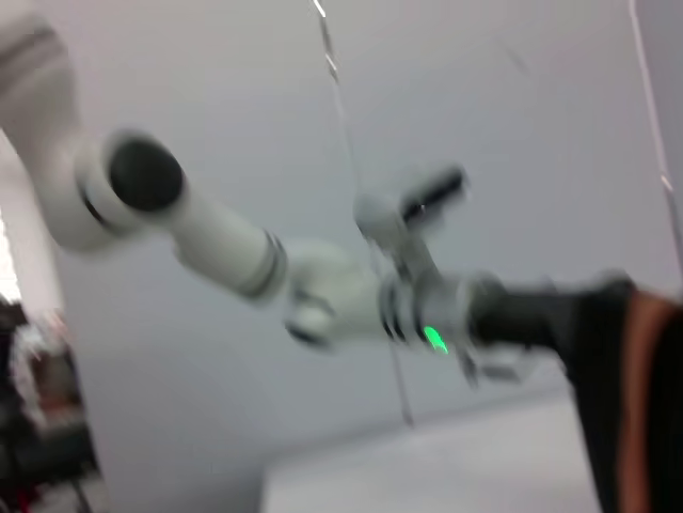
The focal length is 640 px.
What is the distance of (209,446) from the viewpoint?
32.89 inches

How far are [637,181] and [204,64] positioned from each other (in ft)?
1.971

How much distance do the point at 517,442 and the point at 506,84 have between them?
46.4 centimetres

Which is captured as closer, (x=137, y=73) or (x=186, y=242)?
(x=186, y=242)

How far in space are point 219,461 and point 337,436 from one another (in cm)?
15.5

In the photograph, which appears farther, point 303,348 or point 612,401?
point 303,348

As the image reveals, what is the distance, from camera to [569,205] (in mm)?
884

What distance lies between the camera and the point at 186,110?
830mm

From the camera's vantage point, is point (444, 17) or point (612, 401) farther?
point (444, 17)

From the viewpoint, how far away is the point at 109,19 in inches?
32.19

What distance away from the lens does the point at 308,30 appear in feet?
2.772

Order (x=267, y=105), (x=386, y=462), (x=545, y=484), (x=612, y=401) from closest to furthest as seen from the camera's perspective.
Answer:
(x=612, y=401)
(x=545, y=484)
(x=386, y=462)
(x=267, y=105)

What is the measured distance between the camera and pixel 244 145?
2.752 ft

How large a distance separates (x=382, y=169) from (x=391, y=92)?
102mm

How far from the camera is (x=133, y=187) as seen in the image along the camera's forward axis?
0.434 metres

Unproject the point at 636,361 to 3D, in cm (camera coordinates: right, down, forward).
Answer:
(12.4, 4.5, 28.1)

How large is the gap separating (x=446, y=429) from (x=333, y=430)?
148 millimetres

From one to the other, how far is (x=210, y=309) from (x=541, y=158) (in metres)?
0.486

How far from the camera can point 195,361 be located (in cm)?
83.5

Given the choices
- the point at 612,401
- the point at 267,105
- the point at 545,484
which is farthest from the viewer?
the point at 267,105

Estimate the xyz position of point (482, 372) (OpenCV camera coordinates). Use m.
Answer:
(0.180, 0.154, 0.870)

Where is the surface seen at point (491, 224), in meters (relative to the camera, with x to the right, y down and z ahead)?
(0.193, -0.045, 0.874)

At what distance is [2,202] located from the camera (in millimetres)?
3316
